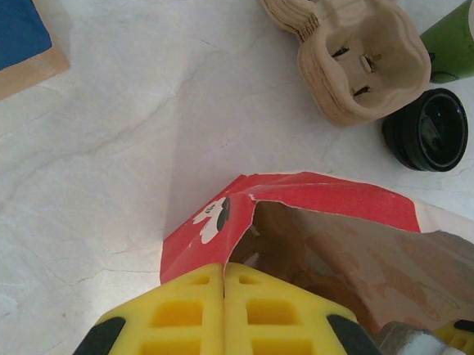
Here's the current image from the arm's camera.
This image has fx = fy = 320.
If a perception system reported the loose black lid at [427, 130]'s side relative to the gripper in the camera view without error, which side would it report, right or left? Right
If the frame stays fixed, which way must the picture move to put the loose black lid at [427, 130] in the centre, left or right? Left
